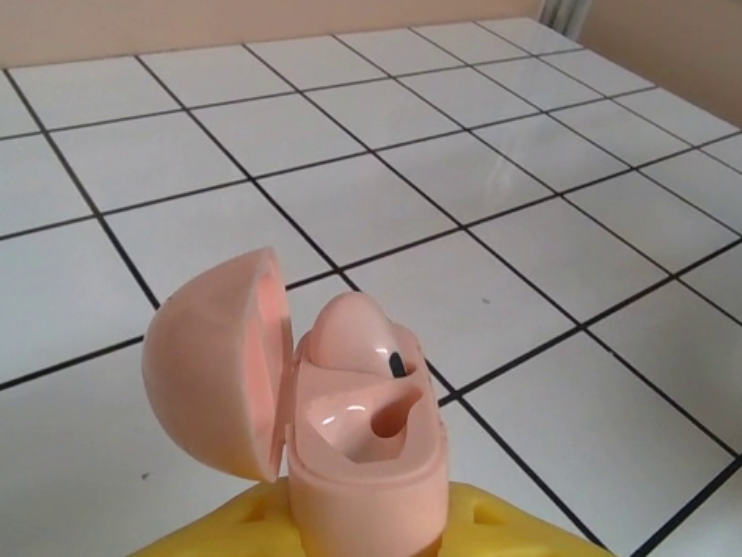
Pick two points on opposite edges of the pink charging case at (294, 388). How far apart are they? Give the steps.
Actual span ≈ 4.5 cm
Edges: (192, 280), (439, 541)
Apparent span = √((439 − 192)² + (541 − 280)²) = 359 px
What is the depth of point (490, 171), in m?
0.464
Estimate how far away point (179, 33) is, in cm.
52.4
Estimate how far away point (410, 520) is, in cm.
7.0
